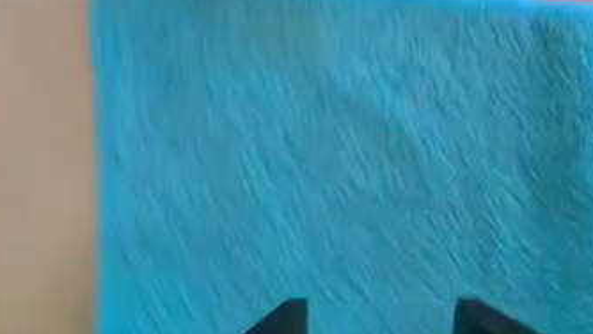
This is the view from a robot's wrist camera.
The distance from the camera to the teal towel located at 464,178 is 0.197 meters.
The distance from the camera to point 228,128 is 0.188 meters.
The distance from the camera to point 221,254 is 0.185 meters.
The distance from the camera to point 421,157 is 0.196 meters.
